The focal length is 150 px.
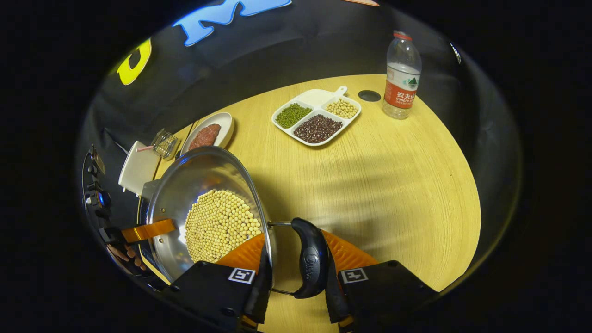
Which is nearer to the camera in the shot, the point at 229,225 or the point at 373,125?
the point at 229,225

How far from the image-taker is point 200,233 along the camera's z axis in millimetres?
188

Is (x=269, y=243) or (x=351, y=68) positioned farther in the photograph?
(x=351, y=68)

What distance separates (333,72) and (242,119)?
13.13 inches

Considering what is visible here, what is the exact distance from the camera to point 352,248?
94 mm

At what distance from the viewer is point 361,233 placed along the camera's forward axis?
0.519 feet

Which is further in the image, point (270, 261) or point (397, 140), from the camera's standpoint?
point (397, 140)

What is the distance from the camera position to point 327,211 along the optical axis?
0.622 feet

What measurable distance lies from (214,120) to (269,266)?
0.490m

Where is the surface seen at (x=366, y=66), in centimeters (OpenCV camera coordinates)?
(22.8, -38.2, 32.8)

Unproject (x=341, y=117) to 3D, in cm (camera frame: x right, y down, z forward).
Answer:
(8.3, -11.0, 25.3)

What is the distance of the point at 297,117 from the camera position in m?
0.288

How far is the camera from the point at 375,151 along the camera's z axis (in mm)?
213

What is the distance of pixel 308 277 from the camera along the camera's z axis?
0.070 metres

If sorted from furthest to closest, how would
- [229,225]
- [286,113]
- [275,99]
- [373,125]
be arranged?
1. [275,99]
2. [286,113]
3. [373,125]
4. [229,225]

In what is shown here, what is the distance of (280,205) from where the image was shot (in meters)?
0.216

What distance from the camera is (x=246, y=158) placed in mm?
292

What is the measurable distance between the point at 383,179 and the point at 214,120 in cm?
49.5

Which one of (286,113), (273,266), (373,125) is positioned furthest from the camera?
(286,113)

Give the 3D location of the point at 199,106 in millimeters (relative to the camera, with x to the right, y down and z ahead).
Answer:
(-399, -296, 460)

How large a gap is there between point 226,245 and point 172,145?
526 mm

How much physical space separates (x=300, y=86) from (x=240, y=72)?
21.2cm

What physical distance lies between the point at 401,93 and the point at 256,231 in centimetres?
32.5
